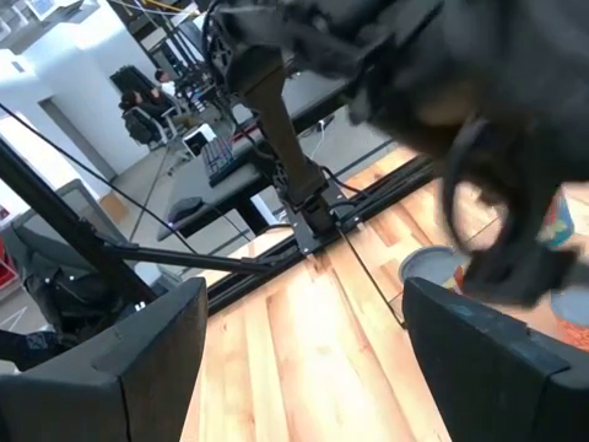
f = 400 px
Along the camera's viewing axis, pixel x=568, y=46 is 17.1 centimetres out.
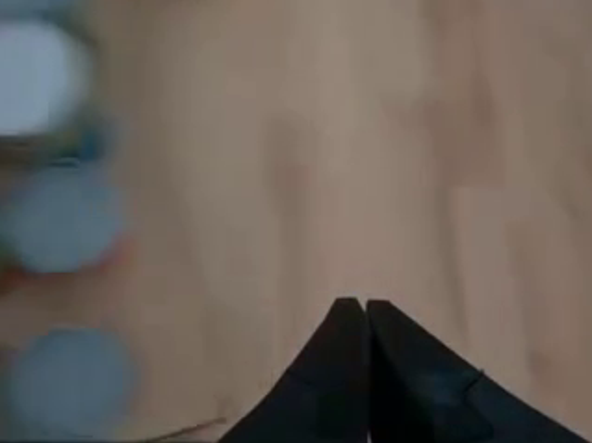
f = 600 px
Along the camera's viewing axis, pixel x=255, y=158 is 45.4 centimetres out.
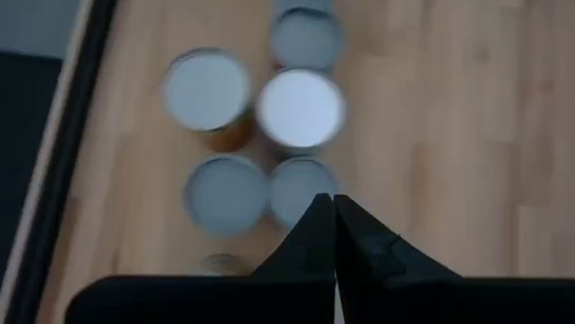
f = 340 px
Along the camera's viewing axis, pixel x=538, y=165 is 41.3 centimetres out.
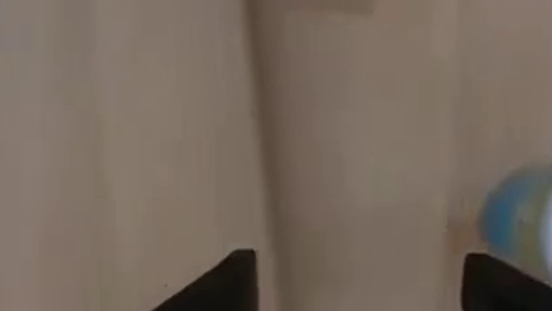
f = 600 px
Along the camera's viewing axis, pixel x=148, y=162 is 28.1 centimetres out.
